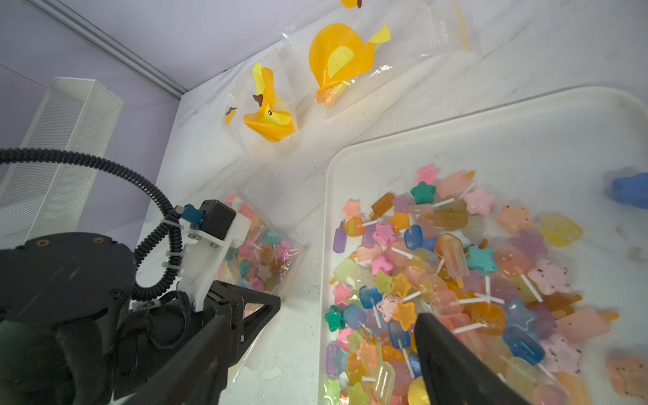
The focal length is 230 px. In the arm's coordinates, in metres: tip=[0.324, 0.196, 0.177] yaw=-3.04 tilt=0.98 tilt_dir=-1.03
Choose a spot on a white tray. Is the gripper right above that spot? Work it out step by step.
White tray: pixel (547, 148)
Spot straight below the gripper: (400, 312)
Gap right in the image ~ 0.134 m
Gap up in the image ~ 0.123 m
Image right, in the arm's axes = (cos(yaw), sin(yaw)) = (cos(-3.04), sin(-3.04)) = (-0.995, -0.101)
Image up, in the arm's axes = (-sin(yaw), cos(yaw)) = (0.101, -0.995)
Move = gap right * image right + gap up * image up = 0.134 * (-0.995, -0.101) + 0.123 * (0.101, -0.995) = (-0.121, -0.136) m
Target = tip + move = (0.324, 0.196) + (-0.121, -0.136) = (0.203, 0.060) m
Length of the move = sqrt((-0.121)**2 + (-0.136)**2) = 0.182 m
Lined up (within 0.02 m)? 0.182 >= 0.02, so no
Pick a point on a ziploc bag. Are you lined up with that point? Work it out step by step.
Ziploc bag: pixel (260, 114)
Spot straight below the gripper: (400, 312)
Gap right in the image ~ -0.175 m
Gap up in the image ~ 0.257 m
Image right, in the arm's axes = (cos(yaw), sin(yaw)) = (cos(-3.04), sin(-3.04)) = (-0.995, -0.101)
Image up, in the arm's axes = (-sin(yaw), cos(yaw)) = (0.101, -0.995)
Move = gap right * image right + gap up * image up = -0.175 * (-0.995, -0.101) + 0.257 * (0.101, -0.995) = (0.200, -0.238) m
Target = tip + move = (0.324, 0.196) + (0.200, -0.238) = (0.524, -0.042) m
Length of the move = sqrt(0.200**2 + (-0.238)**2) = 0.311 m
Lined up (within 0.02 m)? 0.311 >= 0.02, so no
